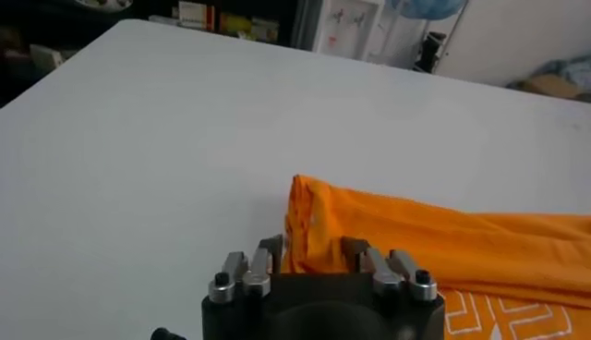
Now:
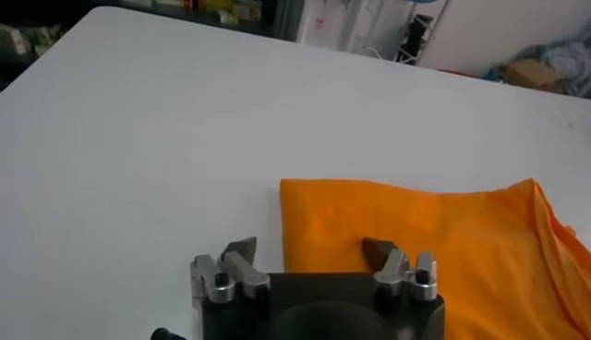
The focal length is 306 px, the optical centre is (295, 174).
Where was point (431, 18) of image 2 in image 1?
[444, 36]
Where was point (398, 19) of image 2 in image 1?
[411, 37]
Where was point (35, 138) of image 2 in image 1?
[63, 119]
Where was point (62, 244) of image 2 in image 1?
[78, 200]
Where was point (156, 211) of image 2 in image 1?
[160, 179]
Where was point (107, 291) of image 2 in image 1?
[112, 237]
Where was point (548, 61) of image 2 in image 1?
[568, 76]
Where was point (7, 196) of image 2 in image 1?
[37, 162]
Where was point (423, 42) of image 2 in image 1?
[437, 58]
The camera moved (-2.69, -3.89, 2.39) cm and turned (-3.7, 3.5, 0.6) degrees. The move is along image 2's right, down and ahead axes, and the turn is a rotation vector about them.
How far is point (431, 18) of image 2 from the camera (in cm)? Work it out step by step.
Match in image 1: (444, 36)
Lens distortion: small
Without the rotation = (444, 36) rotated by (3.7, -3.5, -0.6) degrees = (424, 14)
Parallax in x = 424 - 431 = -7 px, too small to triangulate
Depth by eye: about 173.8 cm
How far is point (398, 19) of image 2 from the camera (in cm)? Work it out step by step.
Match in image 1: (411, 37)
Lens distortion: small
Without the rotation = (411, 37) rotated by (3.7, -3.5, -0.6) degrees = (392, 15)
Parallax in x = 392 - 398 = -6 px, too small to triangulate
Depth by eye: about 179.2 cm
